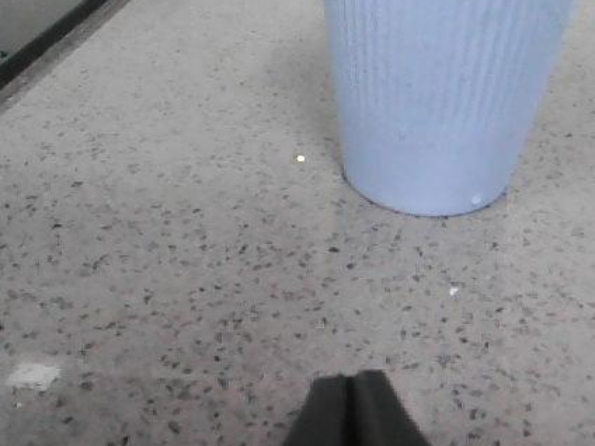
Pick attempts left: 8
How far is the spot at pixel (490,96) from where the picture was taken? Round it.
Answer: 18 cm
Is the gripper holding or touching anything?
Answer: No, the gripper isn't holding or touching any object.
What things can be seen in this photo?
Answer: A pale-blue ribbed cup, a grey speckled surface, and the dark tip of the gripper are in view.
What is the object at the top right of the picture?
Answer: It is a pale-blue ribbed container that looks like a cup.
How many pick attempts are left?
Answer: There are 8 pick attempts left.
